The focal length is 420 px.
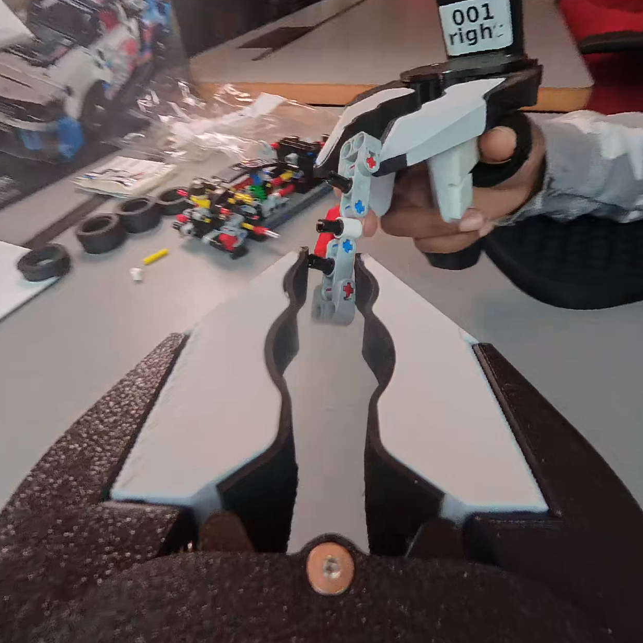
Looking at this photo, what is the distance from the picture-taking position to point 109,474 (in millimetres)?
69

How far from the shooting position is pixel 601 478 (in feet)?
0.22

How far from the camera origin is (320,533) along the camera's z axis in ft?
0.69

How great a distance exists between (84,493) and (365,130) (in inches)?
7.09

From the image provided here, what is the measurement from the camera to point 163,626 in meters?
0.05

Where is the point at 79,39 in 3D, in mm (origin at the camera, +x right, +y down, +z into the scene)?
(-304, -357, 512)

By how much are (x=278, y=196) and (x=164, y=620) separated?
1.393 feet

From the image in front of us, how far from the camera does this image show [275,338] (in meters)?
0.10

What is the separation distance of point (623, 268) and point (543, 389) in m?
0.12

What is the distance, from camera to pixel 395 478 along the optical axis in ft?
0.23

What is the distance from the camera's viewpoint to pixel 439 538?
0.06 metres

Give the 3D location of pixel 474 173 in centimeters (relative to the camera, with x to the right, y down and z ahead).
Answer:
(8.6, -8.3, 22.7)

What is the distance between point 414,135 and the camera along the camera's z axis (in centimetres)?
16.1

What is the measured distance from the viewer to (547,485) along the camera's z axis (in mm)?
66

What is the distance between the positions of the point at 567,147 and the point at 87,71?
1.883 ft

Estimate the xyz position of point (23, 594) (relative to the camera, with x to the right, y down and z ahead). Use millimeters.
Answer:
(-37, 34, 55)

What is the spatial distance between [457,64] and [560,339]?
0.19 metres
